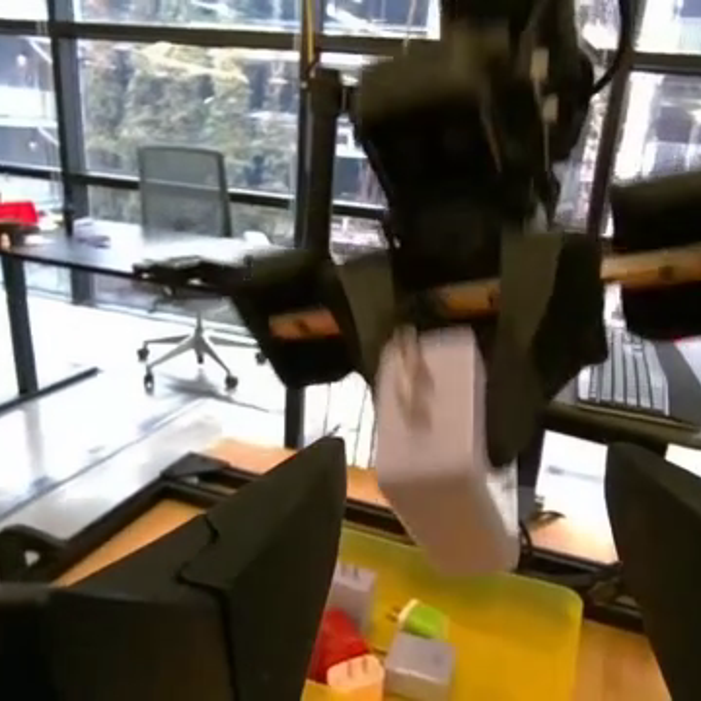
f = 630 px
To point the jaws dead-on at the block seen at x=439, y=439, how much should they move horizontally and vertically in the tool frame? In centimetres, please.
left: 0.4 cm, down: 2.3 cm
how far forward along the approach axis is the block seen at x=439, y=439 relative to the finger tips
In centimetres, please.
5.5 cm
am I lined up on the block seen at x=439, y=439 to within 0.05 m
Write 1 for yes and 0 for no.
1
